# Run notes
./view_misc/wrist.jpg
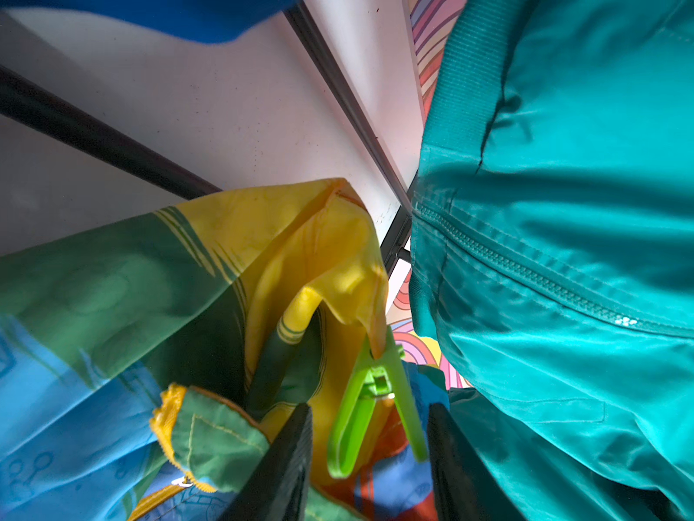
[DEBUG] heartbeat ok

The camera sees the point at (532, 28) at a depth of 10.9 centimetres.
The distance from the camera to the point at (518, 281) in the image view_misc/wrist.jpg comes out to 16.6 centimetres.
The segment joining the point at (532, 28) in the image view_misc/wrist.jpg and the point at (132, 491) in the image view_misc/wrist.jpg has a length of 24.5 centimetres.
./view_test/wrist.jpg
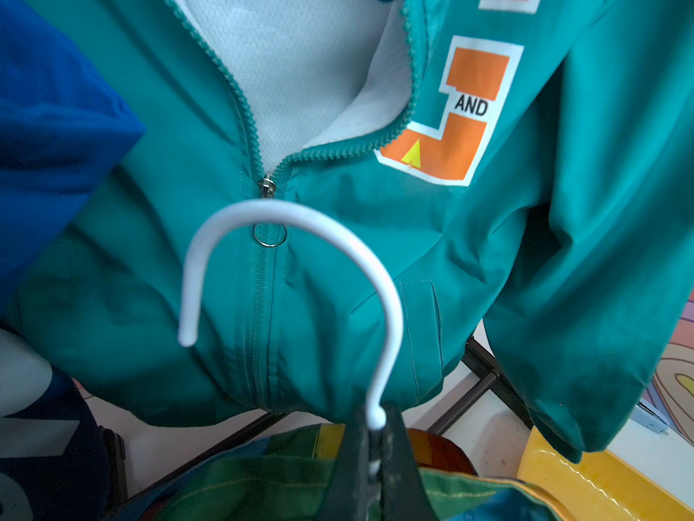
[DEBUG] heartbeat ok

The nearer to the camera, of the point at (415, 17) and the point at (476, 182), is the point at (415, 17).
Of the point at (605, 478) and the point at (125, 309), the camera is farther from the point at (605, 478).
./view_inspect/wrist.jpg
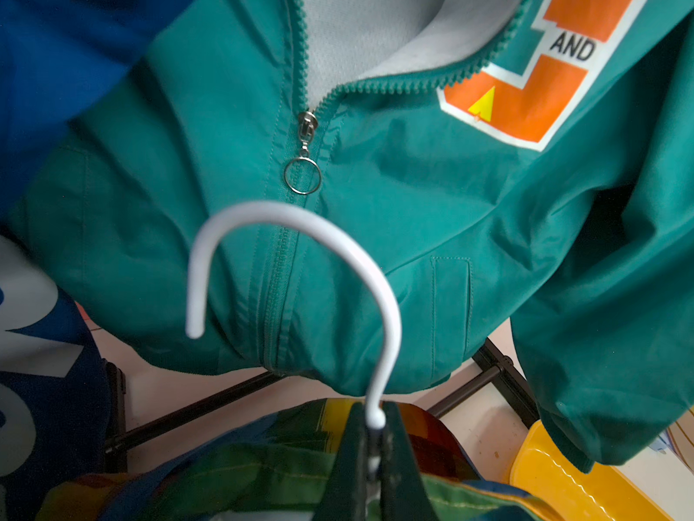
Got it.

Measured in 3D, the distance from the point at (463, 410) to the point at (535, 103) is 47.7 centimetres.
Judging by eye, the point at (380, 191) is 15.6 centimetres from the camera.
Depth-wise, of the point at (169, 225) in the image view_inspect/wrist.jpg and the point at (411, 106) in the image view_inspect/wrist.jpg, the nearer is the point at (411, 106) in the image view_inspect/wrist.jpg.
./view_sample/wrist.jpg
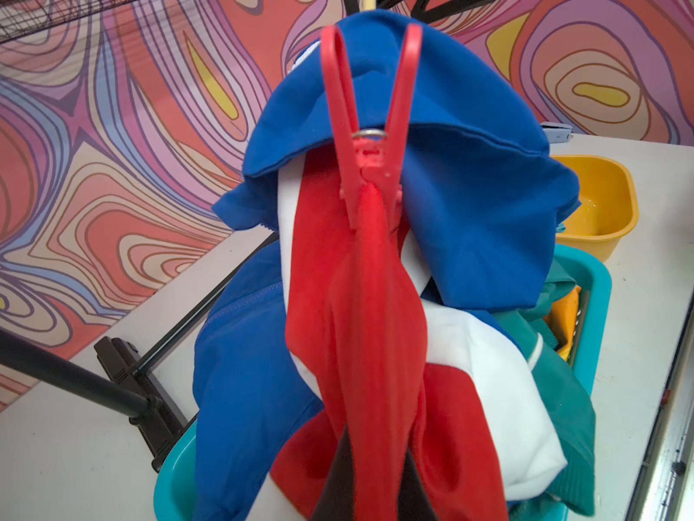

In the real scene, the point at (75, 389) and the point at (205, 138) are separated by 46.7 centimetres, point to point.
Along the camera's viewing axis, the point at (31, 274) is 52.3 centimetres out.
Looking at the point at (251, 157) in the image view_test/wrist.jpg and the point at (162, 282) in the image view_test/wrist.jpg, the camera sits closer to the point at (251, 157) in the image view_test/wrist.jpg.
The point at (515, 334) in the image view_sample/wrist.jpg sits 17.2 centimetres from the camera.
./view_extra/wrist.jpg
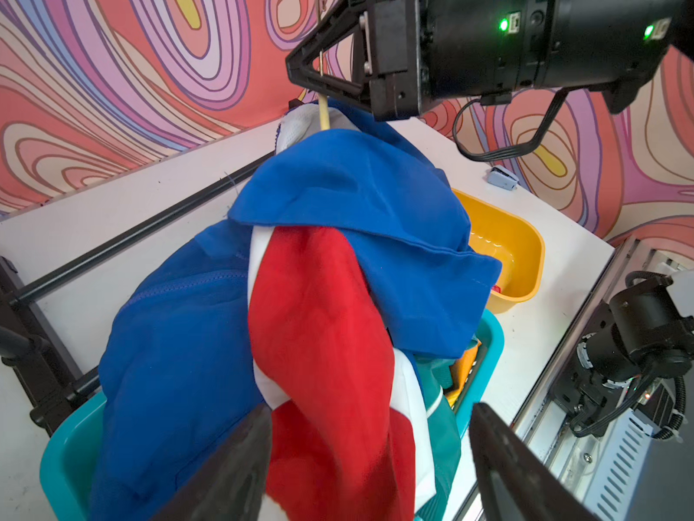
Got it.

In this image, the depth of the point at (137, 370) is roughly 21.7 centimetres.
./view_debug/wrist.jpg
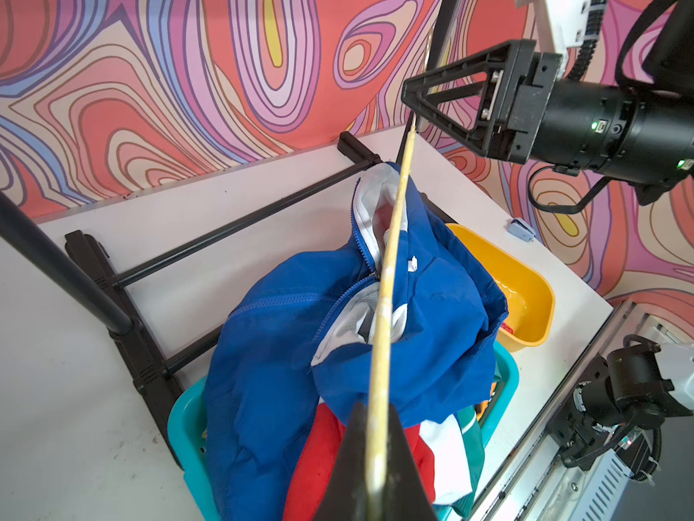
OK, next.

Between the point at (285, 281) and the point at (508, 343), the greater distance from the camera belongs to the point at (508, 343).
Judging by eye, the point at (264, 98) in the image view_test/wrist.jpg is 14.8 centimetres from the camera.
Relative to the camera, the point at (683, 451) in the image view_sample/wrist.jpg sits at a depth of 22.5 centimetres.
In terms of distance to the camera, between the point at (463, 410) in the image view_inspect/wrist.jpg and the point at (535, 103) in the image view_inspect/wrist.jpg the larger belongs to the point at (463, 410) in the image view_inspect/wrist.jpg.
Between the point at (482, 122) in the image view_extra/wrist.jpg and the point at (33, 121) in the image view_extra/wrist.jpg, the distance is 83.7 centimetres.
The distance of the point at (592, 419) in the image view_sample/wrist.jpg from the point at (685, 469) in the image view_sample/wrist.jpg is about 16.4 centimetres.
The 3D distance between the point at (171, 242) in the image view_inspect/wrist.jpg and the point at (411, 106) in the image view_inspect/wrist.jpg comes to 15.3 centimetres.
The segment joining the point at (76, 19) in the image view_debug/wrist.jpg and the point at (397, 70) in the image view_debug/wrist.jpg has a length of 64.3 centimetres.
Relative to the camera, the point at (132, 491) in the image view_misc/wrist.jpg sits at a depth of 13.5 centimetres.
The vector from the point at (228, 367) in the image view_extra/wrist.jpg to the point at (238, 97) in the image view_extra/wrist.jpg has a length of 62.2 centimetres.
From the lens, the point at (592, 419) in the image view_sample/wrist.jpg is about 16.0 centimetres away.
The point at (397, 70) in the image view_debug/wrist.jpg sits 77.9 centimetres from the camera.
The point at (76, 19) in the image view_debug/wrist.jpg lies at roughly 43.0 centimetres from the camera.
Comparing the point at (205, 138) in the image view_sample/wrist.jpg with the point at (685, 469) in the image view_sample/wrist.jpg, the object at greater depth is the point at (205, 138) in the image view_sample/wrist.jpg.
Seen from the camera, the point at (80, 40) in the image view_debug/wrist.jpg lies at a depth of 44.5 centimetres.
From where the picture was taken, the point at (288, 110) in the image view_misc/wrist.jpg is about 29.9 centimetres away.
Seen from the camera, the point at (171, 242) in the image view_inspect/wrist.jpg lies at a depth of 18.2 centimetres.
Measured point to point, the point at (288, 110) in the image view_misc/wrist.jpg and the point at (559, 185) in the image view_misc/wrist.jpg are 25.5 centimetres apart.
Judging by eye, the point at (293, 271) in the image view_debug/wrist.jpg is 35.0 centimetres from the camera.
